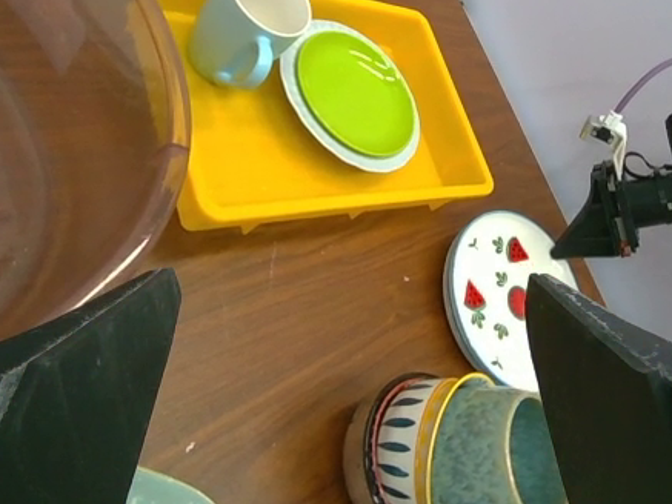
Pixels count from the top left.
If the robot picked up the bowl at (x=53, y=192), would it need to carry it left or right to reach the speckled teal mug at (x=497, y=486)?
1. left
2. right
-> 2
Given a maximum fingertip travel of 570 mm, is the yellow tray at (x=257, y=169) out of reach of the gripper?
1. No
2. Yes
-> 1
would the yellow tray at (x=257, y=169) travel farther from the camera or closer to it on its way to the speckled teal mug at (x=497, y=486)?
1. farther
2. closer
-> 2
